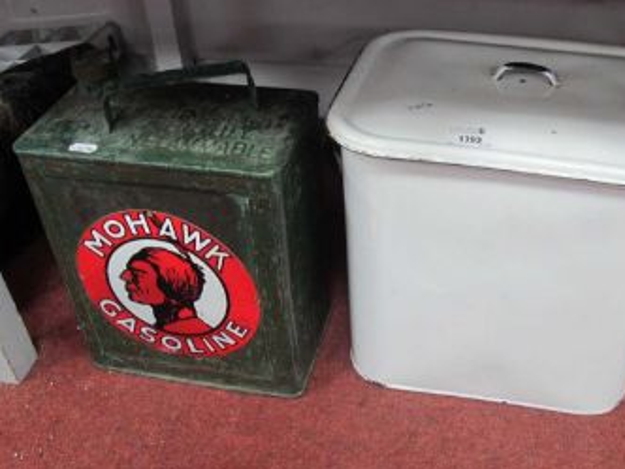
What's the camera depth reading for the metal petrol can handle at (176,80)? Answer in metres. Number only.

0.949

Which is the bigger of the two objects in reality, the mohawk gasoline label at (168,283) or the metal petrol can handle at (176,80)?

mohawk gasoline label

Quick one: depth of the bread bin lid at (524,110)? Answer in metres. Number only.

0.911

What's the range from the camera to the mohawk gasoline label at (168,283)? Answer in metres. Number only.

1.001

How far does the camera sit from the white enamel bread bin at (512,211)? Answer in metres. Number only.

0.901

